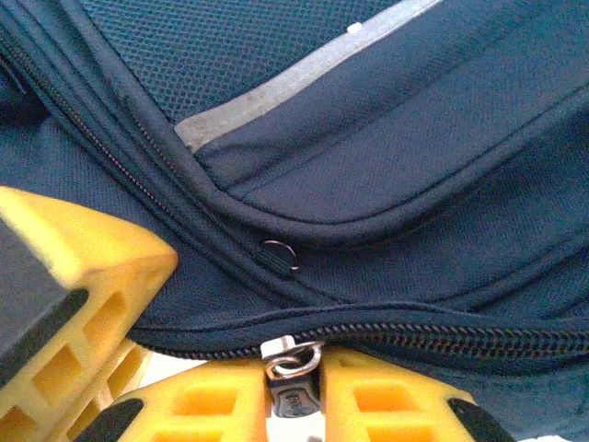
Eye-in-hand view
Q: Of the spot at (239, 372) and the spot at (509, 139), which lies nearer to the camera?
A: spot at (239, 372)
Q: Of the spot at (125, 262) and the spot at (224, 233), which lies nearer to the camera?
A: spot at (125, 262)
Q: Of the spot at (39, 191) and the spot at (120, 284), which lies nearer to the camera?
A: spot at (120, 284)
